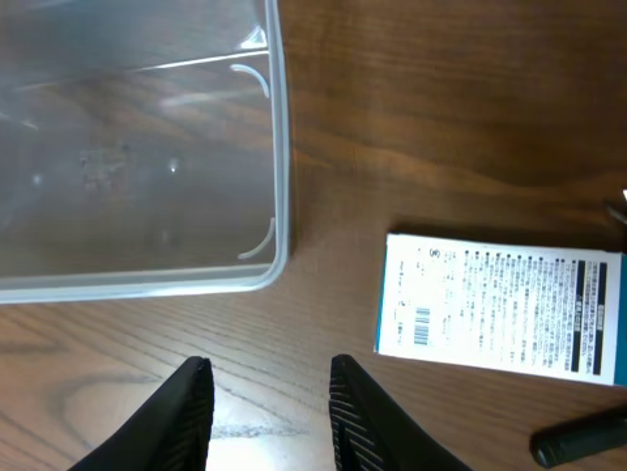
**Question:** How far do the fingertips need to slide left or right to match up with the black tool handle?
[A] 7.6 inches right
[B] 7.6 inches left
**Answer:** A

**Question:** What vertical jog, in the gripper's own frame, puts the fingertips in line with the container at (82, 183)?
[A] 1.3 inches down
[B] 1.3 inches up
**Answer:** A

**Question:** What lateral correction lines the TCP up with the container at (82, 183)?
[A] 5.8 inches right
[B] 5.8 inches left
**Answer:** B

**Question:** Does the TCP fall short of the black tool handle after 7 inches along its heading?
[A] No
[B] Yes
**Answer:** A

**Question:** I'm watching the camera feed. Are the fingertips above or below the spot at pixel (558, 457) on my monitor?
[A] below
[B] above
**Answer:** B

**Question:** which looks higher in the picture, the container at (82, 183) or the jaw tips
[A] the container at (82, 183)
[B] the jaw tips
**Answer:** A

